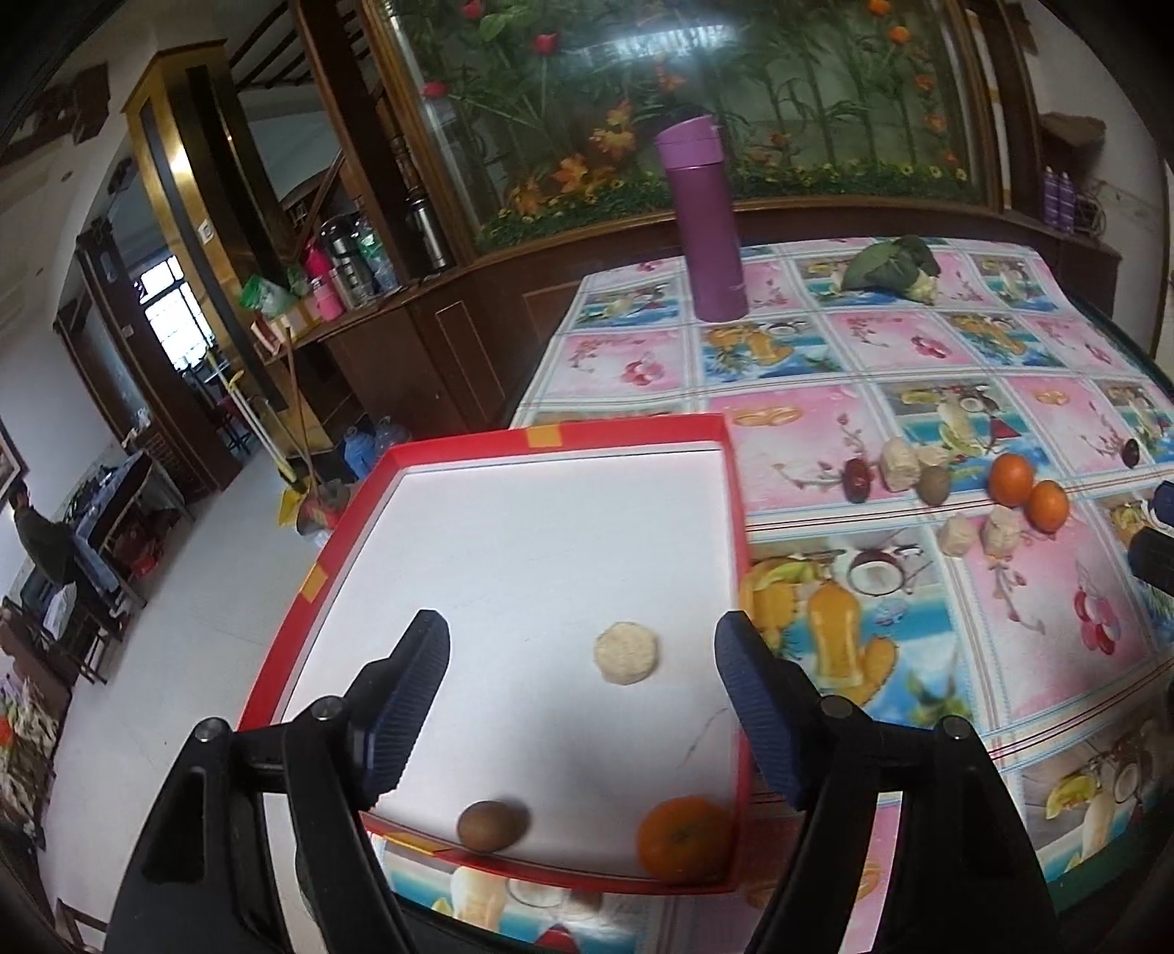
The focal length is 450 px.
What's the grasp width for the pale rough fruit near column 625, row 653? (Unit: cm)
around 2.9cm
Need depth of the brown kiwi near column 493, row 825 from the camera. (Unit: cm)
around 14.3cm
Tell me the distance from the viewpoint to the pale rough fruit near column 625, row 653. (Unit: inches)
around 7.5in
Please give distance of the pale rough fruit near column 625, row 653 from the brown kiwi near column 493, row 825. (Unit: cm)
around 9.5cm
